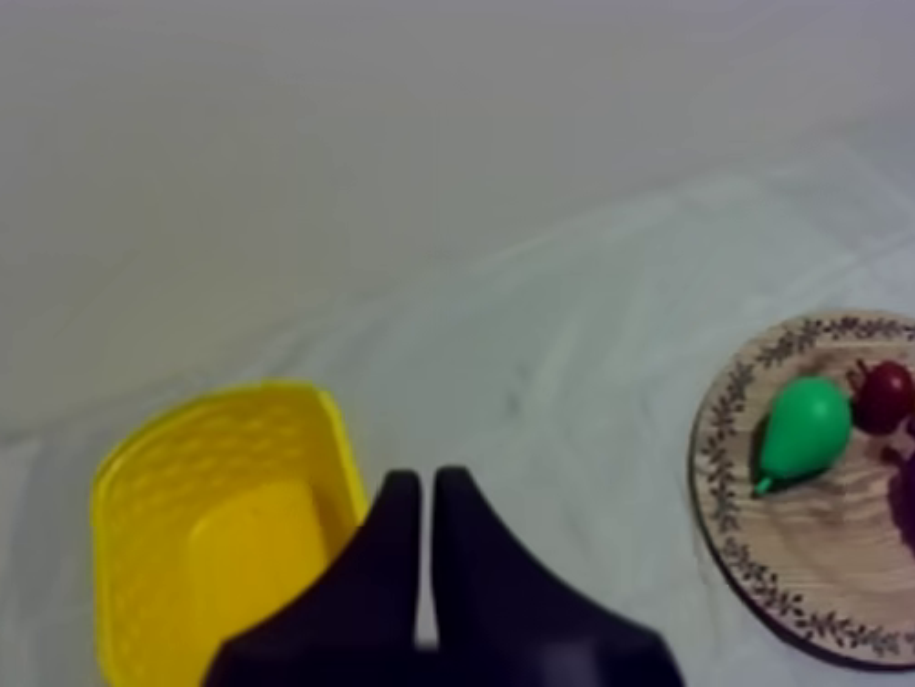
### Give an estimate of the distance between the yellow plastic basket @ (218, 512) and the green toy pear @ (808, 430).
approx. 18.7 inches

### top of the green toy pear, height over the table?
approx. 2.6 inches

